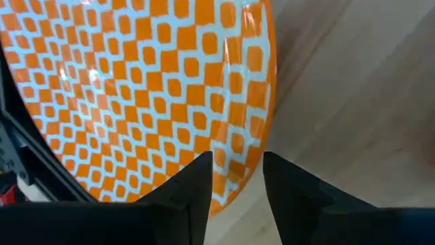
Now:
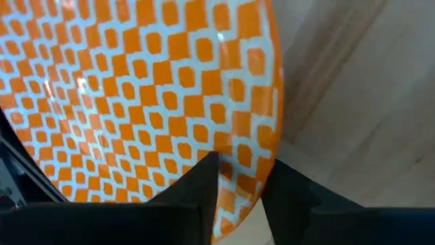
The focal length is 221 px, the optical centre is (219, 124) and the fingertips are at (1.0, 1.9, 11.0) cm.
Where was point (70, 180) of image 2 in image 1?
[73, 155]
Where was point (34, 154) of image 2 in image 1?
[41, 128]
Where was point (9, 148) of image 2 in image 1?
[12, 121]
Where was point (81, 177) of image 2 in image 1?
[84, 153]
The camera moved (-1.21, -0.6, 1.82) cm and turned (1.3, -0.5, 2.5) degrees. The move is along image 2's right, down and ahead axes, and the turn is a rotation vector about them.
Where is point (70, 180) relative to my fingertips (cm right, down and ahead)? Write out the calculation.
Match in image 1: (73, 155)
Lens distortion: small
With the camera's turn undone = (73, 155) rotated by (-1.3, 0.5, -2.5) degrees = (77, 166)
Disparity in y = 166 − 180 = -14 px
Pixels from centre = 166 − 124 = 42 px
Depth = (focal length × move down − pixels from centre × move ahead) / disparity = (221 × (-0.6) − 42 × 1.82) / (-14) = (-132.6 − 76.44) / (-14) = -209.04 / (-14) = 14.9 cm
Right of the camera ≈ -10.2 cm
Down from the camera ≈ 3.8 cm
From the fingertips = (right, down, depth) − fingertips = (-10.2, 3.8, 14.9) − (1.0, 1.9, 11.0) = (-11.2, 1.9, 3.9) cm
Between the fingers? no
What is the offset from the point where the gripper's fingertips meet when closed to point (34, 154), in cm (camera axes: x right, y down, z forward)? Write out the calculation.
Match in image 1: (41, 128)
Lens distortion: too large to triangulate
Estimated depth ≈ 15.6 cm
Right of the camera ≈ -13.3 cm
Down from the camera ≈ 2.2 cm
From the fingertips = (right, down, depth) − fingertips = (-13.3, 2.2, 15.6) − (1.0, 1.9, 11.0) = (-14.3, 0.3, 4.6) cm
Between the fingers? no
